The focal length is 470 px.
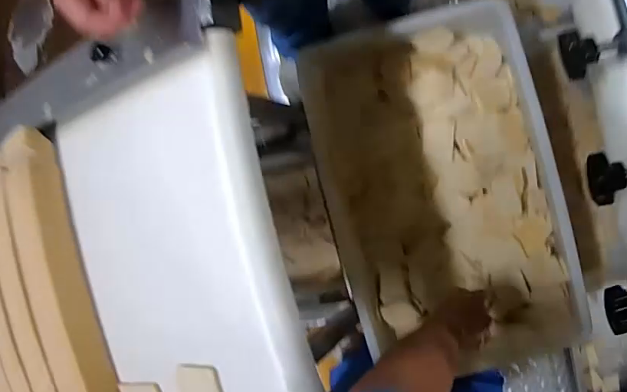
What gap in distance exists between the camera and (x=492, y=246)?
803 mm

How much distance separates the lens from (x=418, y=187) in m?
0.821

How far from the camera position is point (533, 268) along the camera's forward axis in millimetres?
786

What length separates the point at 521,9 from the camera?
1121mm

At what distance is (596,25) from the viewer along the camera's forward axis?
29.3 cm

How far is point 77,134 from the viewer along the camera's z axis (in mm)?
520

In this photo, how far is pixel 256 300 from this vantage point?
439 mm

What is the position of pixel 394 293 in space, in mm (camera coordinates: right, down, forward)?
(142, 181, 848)

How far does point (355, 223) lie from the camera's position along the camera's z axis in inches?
34.06

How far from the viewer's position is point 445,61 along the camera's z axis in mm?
818

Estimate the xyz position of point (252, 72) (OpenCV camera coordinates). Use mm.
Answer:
(-178, -338, 1292)

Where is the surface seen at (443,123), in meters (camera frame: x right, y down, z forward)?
(0.229, -0.126, 0.801)
